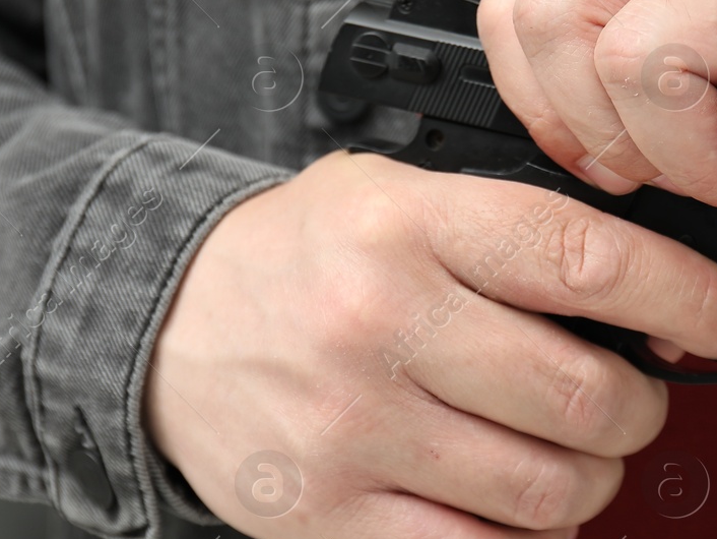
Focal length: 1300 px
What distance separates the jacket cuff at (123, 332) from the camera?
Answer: 33.3 centimeters.
